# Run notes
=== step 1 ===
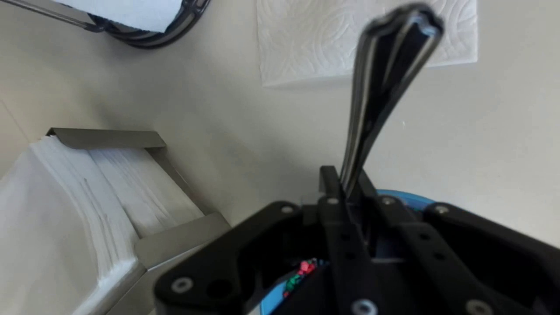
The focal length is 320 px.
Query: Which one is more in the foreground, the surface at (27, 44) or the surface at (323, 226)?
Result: The surface at (323, 226) is the nearer one.
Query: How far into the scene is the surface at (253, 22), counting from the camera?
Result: About 30.2 cm.
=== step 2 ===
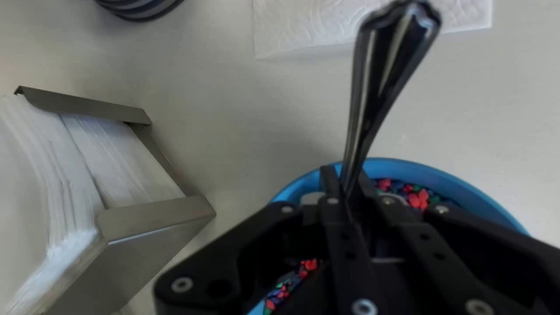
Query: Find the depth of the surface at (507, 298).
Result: Roughly 7.7 cm from the viewpoint.
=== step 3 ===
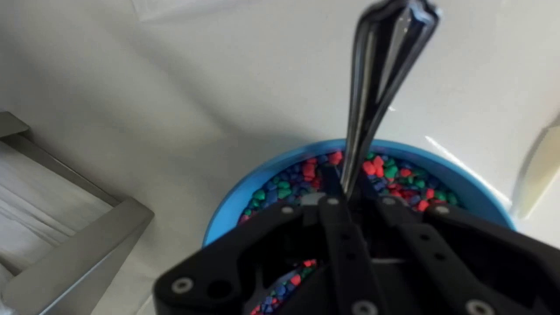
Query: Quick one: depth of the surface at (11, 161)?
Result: The depth is 23.1 cm.
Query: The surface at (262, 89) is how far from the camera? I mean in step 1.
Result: 30.2 cm or so.
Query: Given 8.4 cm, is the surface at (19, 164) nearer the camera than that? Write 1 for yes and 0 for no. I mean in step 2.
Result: 0
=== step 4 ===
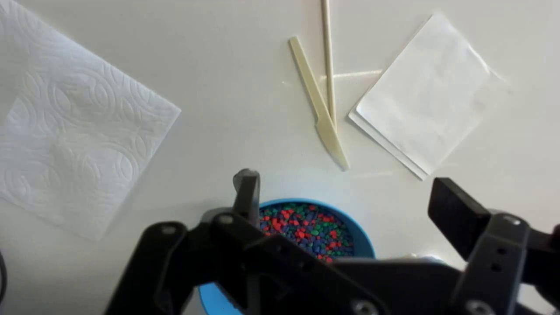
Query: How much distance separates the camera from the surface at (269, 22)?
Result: The depth is 30.3 cm.
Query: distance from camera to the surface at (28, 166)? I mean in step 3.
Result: Its depth is about 23.6 cm.
